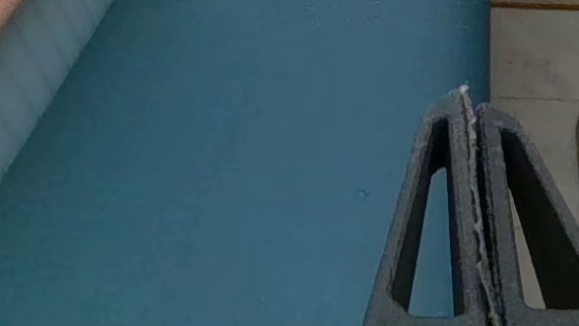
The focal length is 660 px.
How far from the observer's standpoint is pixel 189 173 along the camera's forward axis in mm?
753

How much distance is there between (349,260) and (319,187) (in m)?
0.097

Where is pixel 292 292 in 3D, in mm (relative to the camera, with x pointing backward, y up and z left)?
(-634, -122, -5)

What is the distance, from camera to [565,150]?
1298mm

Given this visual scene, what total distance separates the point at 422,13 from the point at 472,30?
0.075m

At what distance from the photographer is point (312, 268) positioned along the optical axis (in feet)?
2.121

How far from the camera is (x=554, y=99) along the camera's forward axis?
1.396 metres

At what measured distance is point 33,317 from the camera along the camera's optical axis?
2.208ft

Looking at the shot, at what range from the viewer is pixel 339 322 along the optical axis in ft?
1.986

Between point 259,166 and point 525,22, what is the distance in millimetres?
1099

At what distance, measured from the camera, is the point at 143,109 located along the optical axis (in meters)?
0.831

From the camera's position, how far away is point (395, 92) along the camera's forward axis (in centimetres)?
78.2

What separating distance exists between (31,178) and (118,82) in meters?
0.157

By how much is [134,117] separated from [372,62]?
0.961 ft

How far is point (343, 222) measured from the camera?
2.214 ft

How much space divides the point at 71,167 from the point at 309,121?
26.8 cm

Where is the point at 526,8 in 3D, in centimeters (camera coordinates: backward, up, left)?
(-160.9, 39.7, -60.7)

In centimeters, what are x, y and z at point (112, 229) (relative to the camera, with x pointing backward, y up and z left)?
(-72.3, -6.7, 17.7)
